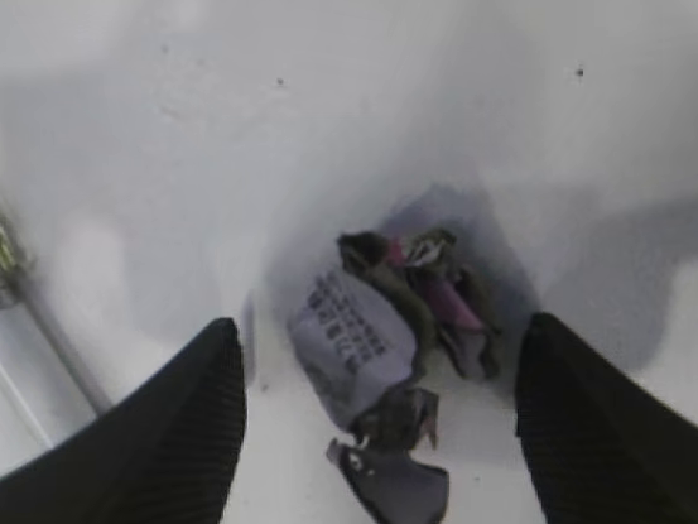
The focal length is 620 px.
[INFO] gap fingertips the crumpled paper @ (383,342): 2 centimetres.
